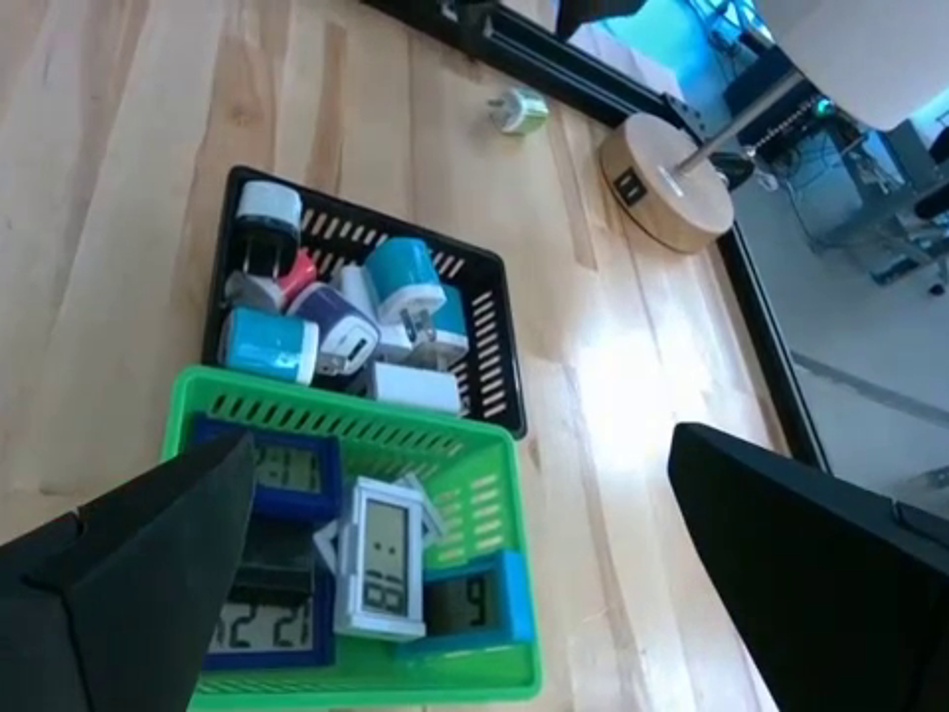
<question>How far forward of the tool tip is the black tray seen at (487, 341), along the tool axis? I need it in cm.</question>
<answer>About 22.9 cm</answer>
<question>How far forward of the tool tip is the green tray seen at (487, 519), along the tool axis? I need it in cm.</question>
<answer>About 15.0 cm</answer>
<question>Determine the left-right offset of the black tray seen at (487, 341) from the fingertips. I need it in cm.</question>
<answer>Right by 2.5 cm</answer>
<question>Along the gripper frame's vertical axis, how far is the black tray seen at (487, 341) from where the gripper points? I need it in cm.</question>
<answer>Down by 6.0 cm</answer>
